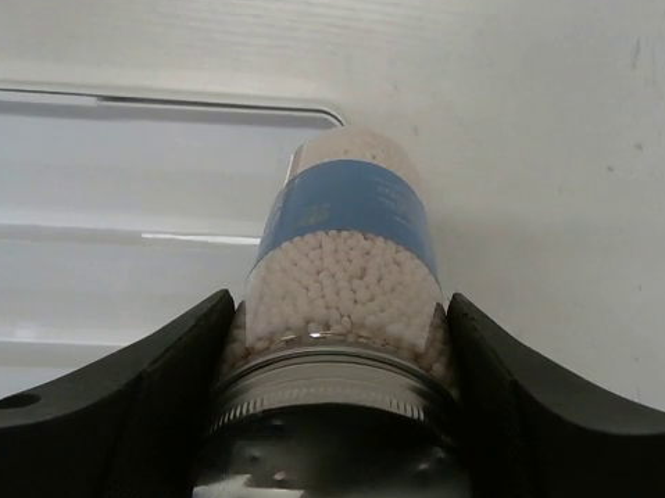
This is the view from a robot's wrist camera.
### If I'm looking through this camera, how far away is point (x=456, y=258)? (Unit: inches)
14 in or so.

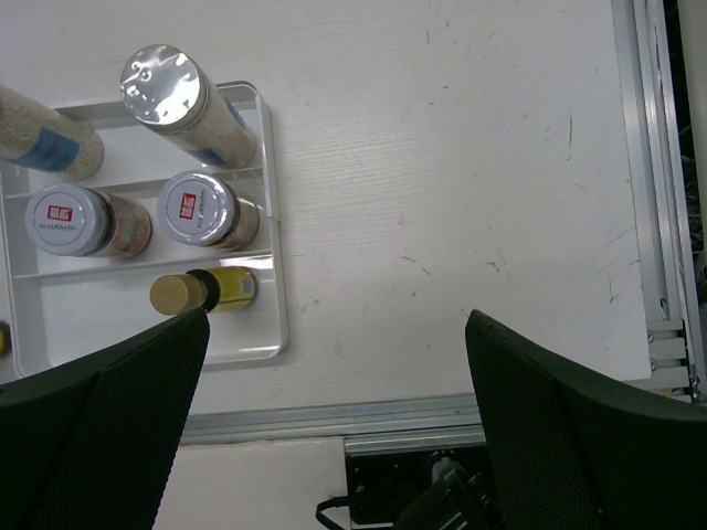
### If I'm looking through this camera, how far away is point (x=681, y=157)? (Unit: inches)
18 in or so.

